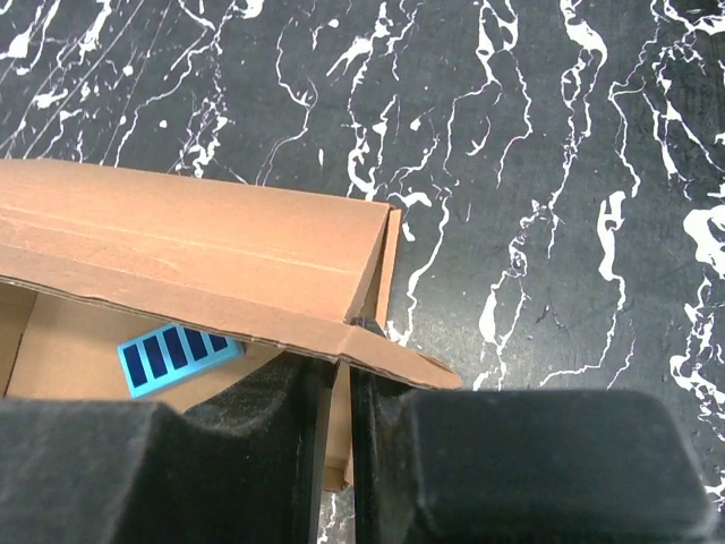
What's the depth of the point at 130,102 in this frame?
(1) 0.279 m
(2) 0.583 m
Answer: (1)
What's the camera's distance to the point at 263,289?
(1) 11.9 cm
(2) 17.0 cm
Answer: (1)
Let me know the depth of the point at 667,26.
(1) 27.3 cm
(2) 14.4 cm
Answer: (1)
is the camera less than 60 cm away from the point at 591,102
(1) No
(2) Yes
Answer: (2)
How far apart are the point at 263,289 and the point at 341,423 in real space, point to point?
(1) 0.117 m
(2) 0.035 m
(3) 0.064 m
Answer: (1)
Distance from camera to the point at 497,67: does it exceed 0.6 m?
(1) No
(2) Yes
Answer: (1)
